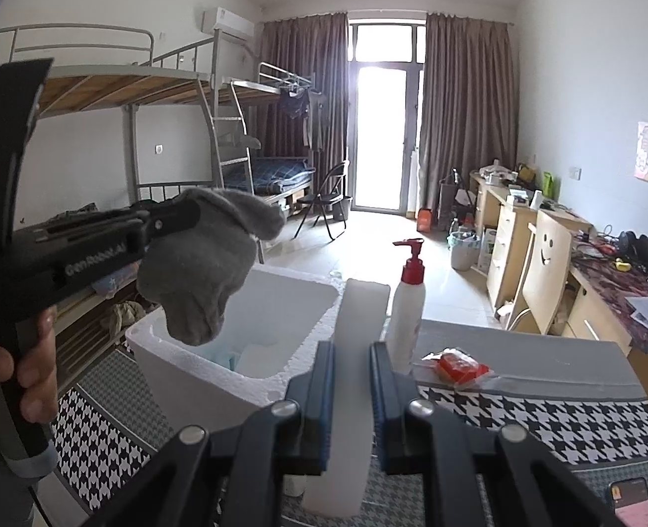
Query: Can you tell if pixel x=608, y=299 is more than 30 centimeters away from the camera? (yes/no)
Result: yes
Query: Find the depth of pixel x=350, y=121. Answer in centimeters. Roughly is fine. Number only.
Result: 352
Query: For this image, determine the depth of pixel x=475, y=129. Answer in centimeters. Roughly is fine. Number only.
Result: 299
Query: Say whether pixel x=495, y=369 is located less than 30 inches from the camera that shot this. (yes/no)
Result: yes
